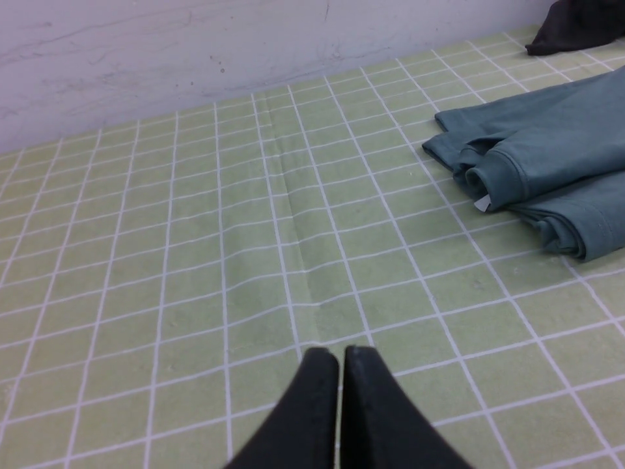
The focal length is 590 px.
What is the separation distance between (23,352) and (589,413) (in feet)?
1.235

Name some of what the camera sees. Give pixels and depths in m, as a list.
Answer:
- little white tag (482, 203): 0.449 m
- cuff (495, 180): 0.435 m

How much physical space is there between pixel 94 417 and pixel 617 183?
381mm

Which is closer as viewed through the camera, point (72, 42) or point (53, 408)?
point (53, 408)

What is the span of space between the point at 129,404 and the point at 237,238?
171mm

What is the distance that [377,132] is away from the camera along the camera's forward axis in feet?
1.987

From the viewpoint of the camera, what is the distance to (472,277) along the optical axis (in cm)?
40.5

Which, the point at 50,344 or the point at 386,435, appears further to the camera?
the point at 50,344

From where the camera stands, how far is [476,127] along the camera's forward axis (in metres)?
0.557

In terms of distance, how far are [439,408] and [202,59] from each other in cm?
56.0

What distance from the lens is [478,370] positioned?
34.0 cm

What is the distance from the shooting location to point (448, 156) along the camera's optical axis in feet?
1.740

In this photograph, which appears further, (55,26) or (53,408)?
(55,26)

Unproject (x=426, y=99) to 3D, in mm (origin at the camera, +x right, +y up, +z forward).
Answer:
(126, 148, 646)

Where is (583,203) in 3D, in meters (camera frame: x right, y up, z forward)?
(0.184, 0.021, 0.397)

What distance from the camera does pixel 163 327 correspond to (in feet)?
1.392

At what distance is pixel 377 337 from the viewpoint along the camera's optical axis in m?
0.377

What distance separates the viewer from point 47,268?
20.32 inches
